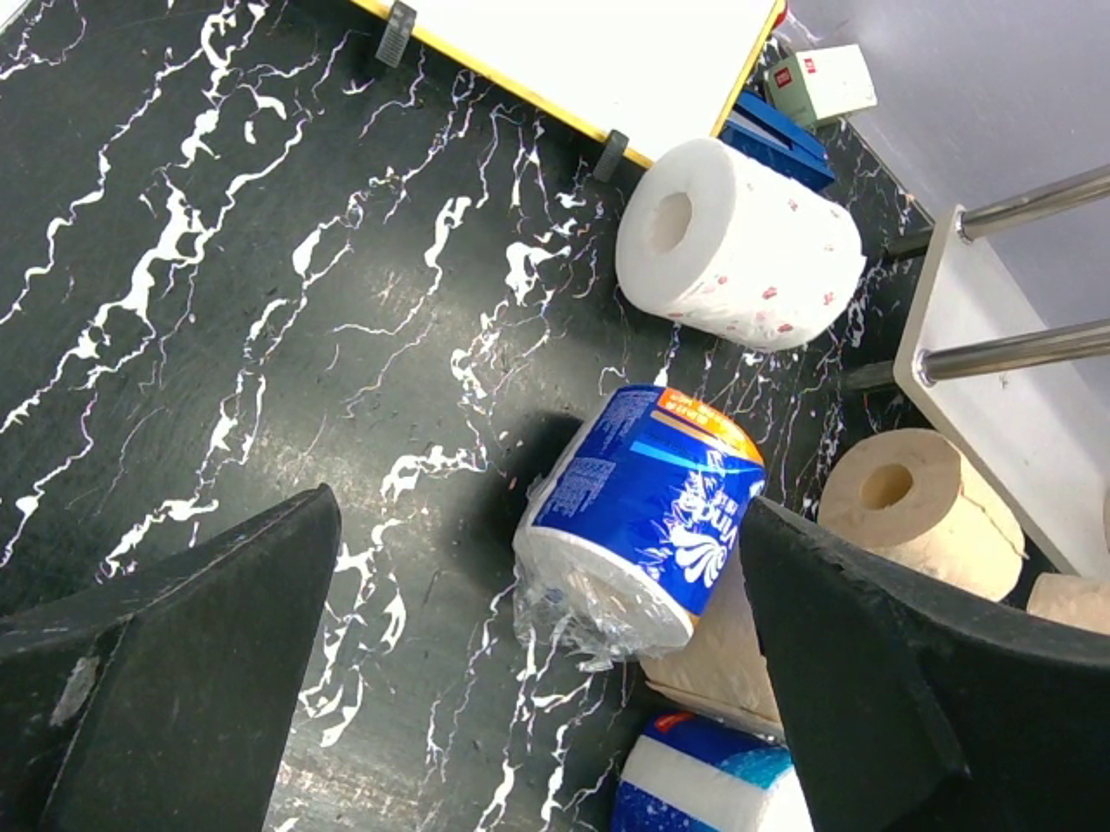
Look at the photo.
If the robot kept only the right half of the image, would the white roll at pixel (x=734, y=252) still be visible? Answer: yes
A guess about which side of the tan roll at pixel (x=904, y=498) the white roll at pixel (x=734, y=252) is on turned out correct. Which side was guessed, left or right? Answer: left
